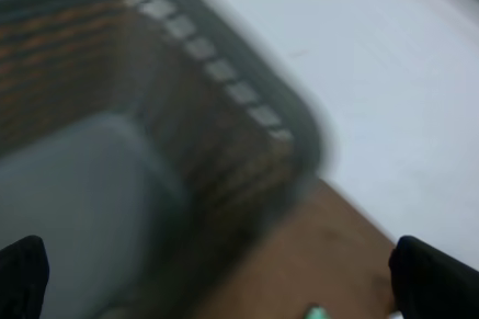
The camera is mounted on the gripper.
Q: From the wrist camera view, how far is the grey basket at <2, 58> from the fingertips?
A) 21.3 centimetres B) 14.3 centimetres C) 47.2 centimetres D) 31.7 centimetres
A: D
